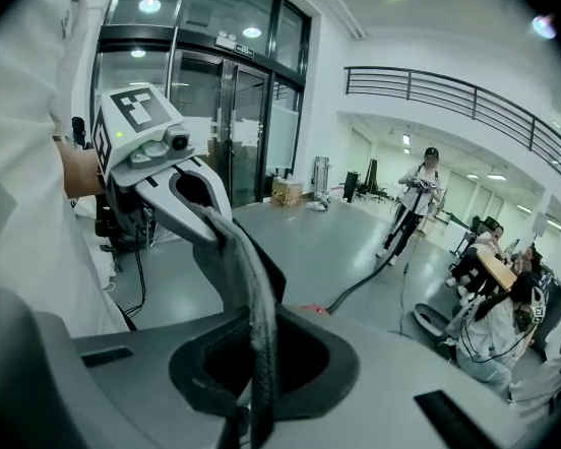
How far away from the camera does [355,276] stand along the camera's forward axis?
1626 mm

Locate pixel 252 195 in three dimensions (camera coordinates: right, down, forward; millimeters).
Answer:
(-554, -582, 3010)

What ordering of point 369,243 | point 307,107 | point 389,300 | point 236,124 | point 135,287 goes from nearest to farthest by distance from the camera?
point 135,287 < point 389,300 < point 236,124 < point 369,243 < point 307,107

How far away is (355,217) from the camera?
3.305 metres

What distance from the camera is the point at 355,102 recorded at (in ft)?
9.827

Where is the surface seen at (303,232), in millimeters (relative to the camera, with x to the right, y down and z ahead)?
(351, 116, 2346)

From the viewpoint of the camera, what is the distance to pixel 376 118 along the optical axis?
3064 mm

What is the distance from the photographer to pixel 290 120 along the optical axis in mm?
2870

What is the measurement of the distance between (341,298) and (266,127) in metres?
2.803

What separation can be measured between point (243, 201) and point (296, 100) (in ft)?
8.114

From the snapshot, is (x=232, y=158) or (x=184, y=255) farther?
(x=232, y=158)

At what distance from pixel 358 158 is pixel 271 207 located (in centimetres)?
462.5

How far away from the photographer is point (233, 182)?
2.543m

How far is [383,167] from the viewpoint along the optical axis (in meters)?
6.070

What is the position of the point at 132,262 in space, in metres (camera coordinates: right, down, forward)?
(-1.629, 0.419, 1.244)

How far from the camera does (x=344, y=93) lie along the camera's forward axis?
3165 millimetres

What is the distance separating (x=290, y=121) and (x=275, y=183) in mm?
1363

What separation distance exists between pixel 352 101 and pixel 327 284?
13.570 ft

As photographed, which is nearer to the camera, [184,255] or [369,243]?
[184,255]

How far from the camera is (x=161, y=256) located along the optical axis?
1.433m

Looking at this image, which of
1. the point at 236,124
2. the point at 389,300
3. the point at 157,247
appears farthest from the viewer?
the point at 236,124

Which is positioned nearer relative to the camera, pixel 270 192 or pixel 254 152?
pixel 254 152

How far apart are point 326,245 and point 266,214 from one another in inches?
45.60
